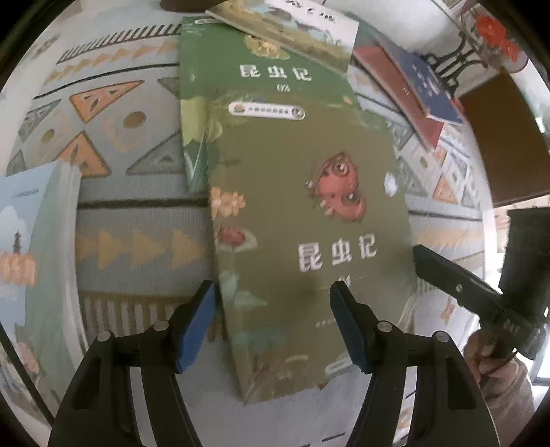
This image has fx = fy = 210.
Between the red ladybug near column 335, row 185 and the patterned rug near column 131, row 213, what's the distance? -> About 142 mm, straight-line.
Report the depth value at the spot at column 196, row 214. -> It's about 122 mm away.
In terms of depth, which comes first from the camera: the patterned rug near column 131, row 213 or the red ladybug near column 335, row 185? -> The patterned rug, I think.
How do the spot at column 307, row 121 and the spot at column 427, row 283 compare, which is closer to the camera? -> The spot at column 307, row 121 is in front.
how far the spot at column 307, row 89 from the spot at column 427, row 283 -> I get 228 mm.
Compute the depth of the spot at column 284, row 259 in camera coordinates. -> Depth: 132 mm.
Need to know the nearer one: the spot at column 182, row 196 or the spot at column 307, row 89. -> The spot at column 182, row 196 is closer.
